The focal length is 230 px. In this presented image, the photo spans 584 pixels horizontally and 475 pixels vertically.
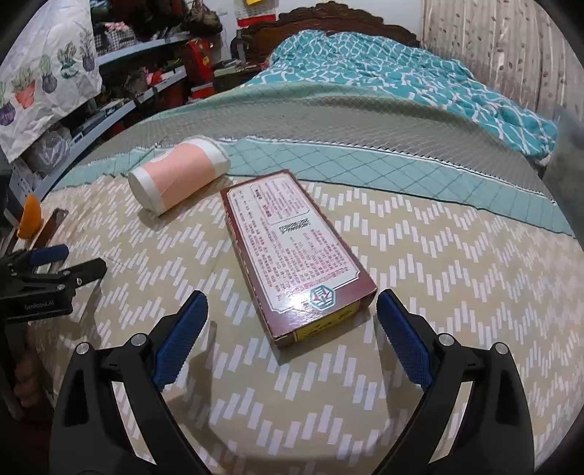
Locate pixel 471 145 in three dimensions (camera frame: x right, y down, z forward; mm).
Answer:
(312, -156, 276)

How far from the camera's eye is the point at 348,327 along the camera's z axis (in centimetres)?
11.8

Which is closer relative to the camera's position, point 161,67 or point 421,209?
point 421,209

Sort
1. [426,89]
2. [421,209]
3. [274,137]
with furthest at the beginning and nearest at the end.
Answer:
1. [426,89]
2. [274,137]
3. [421,209]

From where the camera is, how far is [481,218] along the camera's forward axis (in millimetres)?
163

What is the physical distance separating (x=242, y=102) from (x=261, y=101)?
48mm

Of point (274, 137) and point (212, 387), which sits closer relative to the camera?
point (212, 387)

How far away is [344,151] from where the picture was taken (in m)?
0.250

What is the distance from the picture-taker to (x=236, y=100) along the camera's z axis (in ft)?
1.503

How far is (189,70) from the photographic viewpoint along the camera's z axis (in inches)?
55.50

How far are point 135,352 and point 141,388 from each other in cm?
1.8

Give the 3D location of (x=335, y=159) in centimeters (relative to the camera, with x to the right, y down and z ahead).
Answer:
(4.8, -8.3, 23.6)

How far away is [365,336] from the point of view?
0.113 m

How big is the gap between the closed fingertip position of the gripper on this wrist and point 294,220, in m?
0.047

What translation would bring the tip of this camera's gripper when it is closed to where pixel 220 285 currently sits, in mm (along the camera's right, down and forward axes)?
(-48, -3, 12)

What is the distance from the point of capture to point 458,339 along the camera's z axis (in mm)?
100

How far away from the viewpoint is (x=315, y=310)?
0.338 ft

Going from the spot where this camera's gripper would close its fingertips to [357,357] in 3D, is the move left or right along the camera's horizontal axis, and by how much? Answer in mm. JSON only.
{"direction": "right", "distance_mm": 35}

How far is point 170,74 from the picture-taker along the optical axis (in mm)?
1253

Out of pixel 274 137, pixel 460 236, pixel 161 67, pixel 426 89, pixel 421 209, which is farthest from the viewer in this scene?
pixel 161 67

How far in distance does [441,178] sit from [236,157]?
24.0 cm

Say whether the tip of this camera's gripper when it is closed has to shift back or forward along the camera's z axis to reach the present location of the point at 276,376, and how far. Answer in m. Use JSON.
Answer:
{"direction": "back", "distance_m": 0.027}

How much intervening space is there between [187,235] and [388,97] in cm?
46.1

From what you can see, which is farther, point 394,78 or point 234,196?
point 394,78

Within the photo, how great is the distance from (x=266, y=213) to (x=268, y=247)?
27 mm

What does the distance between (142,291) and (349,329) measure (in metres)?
0.147

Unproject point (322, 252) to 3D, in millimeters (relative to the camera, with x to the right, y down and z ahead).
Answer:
(17, 10, 124)
